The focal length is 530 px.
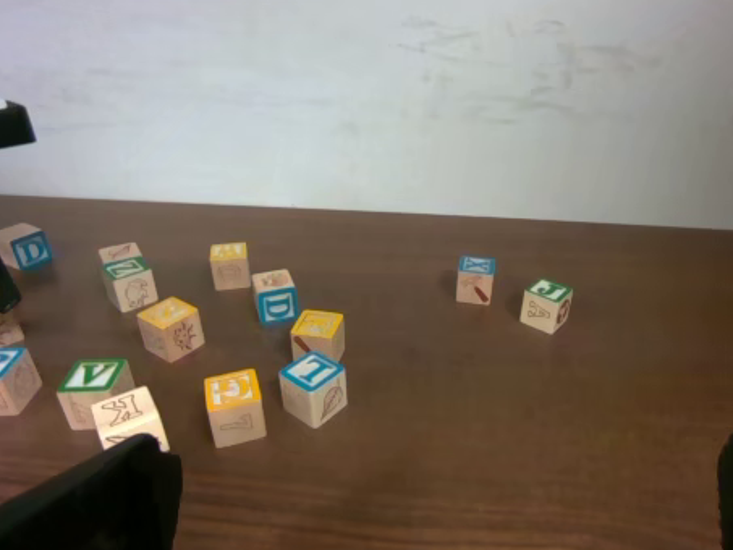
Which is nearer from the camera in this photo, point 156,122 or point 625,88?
point 625,88

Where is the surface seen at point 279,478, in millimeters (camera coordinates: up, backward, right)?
(-115, -303, -49)

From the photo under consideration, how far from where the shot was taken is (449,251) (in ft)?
1.806

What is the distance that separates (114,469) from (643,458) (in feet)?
1.033

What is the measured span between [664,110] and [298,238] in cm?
42.4

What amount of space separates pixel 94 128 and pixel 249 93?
192mm

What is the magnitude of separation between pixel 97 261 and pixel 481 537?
17.56 inches

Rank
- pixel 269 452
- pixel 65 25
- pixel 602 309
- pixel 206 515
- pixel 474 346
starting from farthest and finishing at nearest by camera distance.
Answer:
pixel 65 25 > pixel 602 309 > pixel 474 346 > pixel 269 452 > pixel 206 515

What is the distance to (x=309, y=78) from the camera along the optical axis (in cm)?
57.5

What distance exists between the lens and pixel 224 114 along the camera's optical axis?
0.608m

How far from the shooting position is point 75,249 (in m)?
0.561

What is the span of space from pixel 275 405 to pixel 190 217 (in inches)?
13.63

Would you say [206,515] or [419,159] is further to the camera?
[419,159]

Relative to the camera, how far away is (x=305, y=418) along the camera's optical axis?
0.335 meters

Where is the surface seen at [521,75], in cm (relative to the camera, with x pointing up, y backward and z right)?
(21.3, -54.4, 16.6)

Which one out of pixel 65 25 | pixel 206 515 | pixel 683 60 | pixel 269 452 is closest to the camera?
pixel 206 515

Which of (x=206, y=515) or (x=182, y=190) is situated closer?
(x=206, y=515)

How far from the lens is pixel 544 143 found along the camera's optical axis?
57.6cm

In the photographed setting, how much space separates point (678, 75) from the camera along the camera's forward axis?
20.53 inches

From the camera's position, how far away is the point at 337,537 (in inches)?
10.60

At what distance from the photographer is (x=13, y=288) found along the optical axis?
14.24 inches

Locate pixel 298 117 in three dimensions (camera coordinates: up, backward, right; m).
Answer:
(0.177, -0.599, -0.074)

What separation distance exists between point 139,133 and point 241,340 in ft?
1.128
